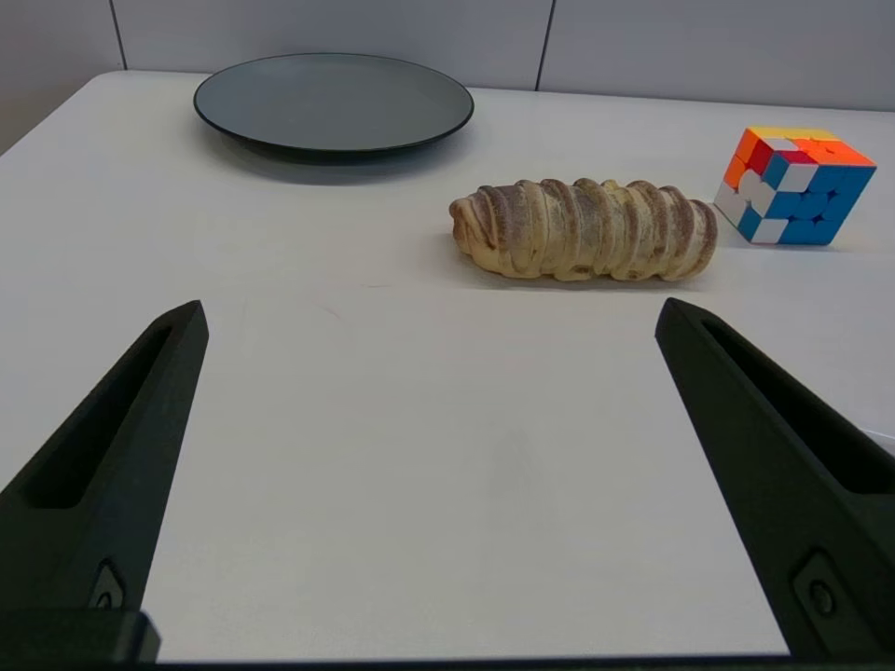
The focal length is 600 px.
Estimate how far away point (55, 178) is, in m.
0.411
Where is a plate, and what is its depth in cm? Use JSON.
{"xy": [317, 103], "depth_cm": 51.3}
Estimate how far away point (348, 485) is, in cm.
23.4
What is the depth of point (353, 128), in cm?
48.2
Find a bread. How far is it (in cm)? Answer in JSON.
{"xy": [586, 229], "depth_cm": 32.3}
